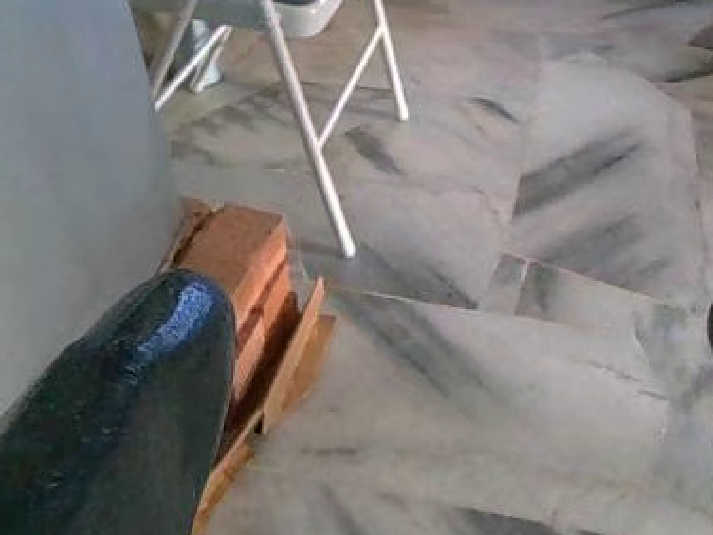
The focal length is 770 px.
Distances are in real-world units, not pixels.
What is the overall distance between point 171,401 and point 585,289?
3.616 ft

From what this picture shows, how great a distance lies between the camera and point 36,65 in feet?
1.992

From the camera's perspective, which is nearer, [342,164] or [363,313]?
[363,313]

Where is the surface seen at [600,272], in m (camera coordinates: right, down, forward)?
(0.375, 0.008, 1.147)

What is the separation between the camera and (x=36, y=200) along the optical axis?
61.9 cm

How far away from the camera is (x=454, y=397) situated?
0.987m

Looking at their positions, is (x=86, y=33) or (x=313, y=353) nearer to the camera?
(x=86, y=33)

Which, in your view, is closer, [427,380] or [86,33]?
[86,33]

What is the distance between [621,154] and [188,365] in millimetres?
1394

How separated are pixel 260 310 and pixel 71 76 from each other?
1.197 ft

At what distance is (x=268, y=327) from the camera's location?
95.6cm

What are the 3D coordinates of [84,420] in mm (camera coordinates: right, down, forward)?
(-24, 13, 68)

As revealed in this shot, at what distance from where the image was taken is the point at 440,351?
1.041m

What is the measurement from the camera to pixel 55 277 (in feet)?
2.145

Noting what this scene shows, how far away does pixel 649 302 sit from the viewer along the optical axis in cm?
110.1

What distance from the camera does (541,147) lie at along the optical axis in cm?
138.2

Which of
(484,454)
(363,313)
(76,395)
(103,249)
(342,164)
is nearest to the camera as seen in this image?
(76,395)

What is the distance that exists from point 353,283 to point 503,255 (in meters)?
0.240

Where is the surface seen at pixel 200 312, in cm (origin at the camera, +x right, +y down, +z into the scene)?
(-1.9, 0.5, 9.4)

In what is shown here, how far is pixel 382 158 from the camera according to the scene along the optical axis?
135.9 cm

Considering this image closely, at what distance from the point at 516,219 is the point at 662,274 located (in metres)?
0.247

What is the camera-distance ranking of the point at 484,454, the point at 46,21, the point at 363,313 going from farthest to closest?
1. the point at 363,313
2. the point at 484,454
3. the point at 46,21

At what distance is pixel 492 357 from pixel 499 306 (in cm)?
9.6
